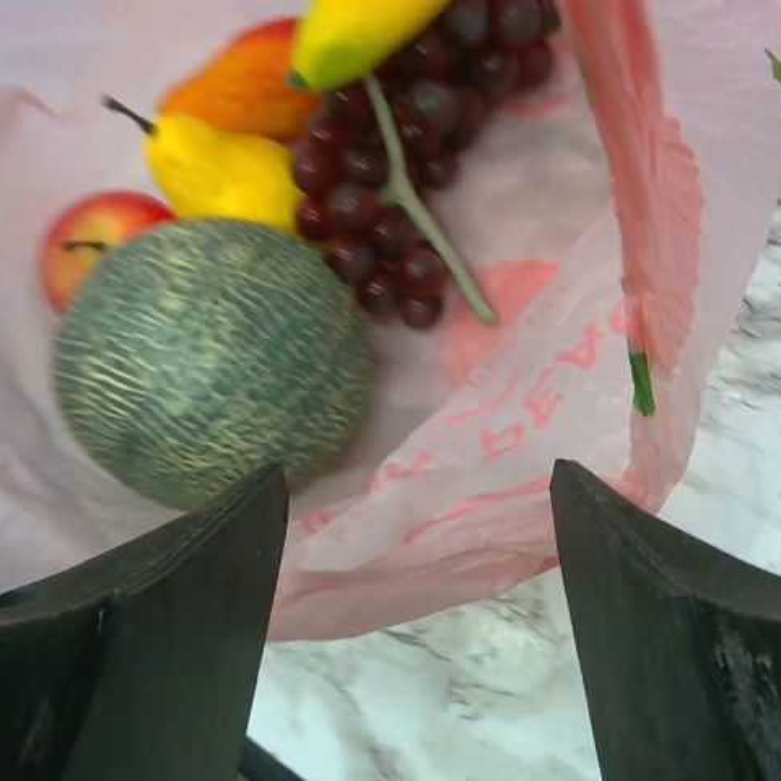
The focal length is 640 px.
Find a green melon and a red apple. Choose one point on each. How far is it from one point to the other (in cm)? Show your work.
Green melon: at (213, 357), depth ≈ 20.7 cm
Red apple: at (104, 218), depth ≈ 30.8 cm
Offset in the image plane ≈ 11.6 cm
Depth offset = 30.8 - 20.7 = 10.1 cm
Straight-line distance = √(offset in the image plane² + depth offset²) = √(11.6² + 10.1²) = 15.4 cm
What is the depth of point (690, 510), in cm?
23.2
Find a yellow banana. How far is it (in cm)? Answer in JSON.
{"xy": [347, 36], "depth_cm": 22.5}
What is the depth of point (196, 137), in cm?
27.5
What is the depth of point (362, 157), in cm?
26.5
